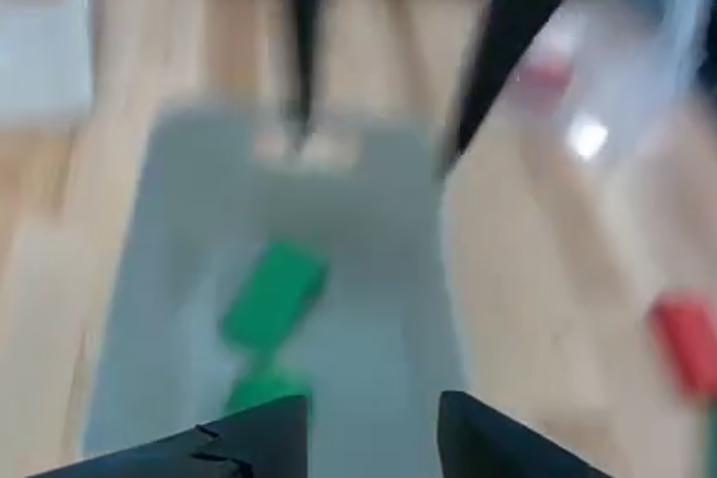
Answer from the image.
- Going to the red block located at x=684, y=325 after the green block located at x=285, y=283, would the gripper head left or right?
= right
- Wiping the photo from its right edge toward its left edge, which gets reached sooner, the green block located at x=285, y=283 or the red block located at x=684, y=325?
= the red block
